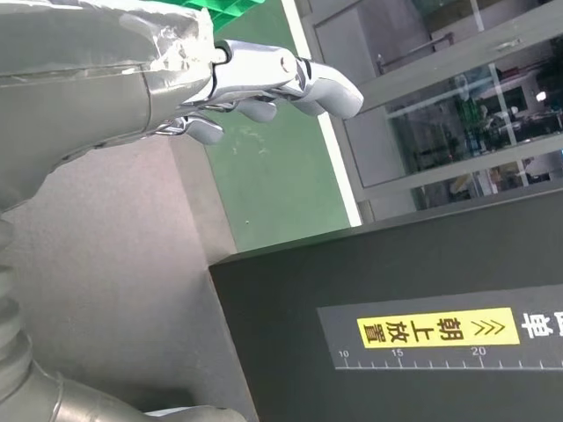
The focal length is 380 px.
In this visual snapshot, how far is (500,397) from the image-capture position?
0.739ft

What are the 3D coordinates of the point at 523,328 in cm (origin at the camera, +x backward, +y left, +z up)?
(-21.2, -13.2, -6.4)

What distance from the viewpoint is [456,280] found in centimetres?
22.4

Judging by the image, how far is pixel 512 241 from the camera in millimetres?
206

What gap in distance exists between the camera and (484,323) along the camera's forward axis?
8.72 inches

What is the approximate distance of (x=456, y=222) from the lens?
21.9 cm

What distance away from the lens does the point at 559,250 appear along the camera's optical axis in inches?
7.72

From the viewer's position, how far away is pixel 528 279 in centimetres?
20.6

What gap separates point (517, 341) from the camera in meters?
0.214

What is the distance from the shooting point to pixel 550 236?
0.646 feet
